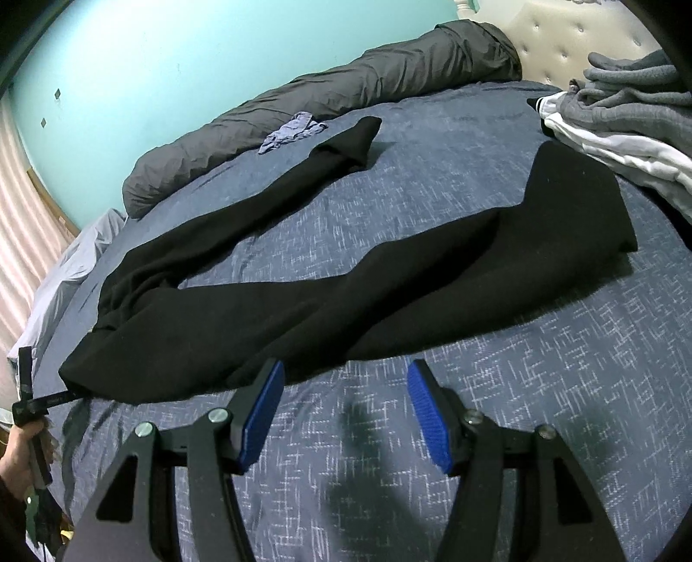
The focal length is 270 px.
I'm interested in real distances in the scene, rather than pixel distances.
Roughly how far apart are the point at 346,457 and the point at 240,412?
0.277 feet

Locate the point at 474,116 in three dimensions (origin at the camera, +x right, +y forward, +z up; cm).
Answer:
(27.7, 42.7, 38.9)

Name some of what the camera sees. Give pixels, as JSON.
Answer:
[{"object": "tufted cream headboard", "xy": [558, 39]}]

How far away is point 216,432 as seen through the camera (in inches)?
2.56

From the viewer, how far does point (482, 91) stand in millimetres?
544

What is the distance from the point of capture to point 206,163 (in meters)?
0.798

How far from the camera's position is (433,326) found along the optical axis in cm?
15.9

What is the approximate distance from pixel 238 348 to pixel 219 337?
26 mm

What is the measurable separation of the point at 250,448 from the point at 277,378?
0.135ft

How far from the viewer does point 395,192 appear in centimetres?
31.0

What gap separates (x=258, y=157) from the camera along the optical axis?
711 millimetres

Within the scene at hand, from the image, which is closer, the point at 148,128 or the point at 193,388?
the point at 193,388

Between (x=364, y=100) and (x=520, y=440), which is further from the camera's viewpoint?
(x=364, y=100)

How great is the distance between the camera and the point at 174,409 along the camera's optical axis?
19.6cm

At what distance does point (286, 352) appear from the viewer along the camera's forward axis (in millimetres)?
169

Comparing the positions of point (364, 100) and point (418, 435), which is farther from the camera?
point (364, 100)

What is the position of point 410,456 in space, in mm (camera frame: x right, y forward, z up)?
(34, 122, -85)

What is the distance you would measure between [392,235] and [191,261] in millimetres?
276
